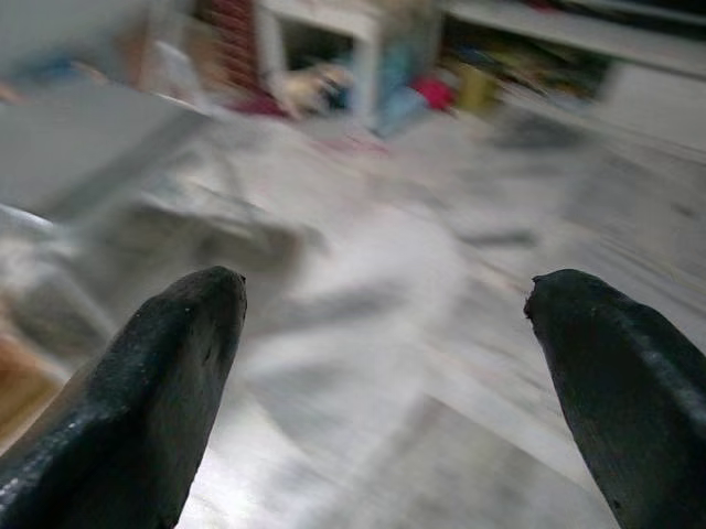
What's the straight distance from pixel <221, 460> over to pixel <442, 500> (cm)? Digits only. 39.4
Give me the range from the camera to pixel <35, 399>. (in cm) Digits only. 83.4
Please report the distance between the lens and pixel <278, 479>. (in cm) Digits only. 77.0
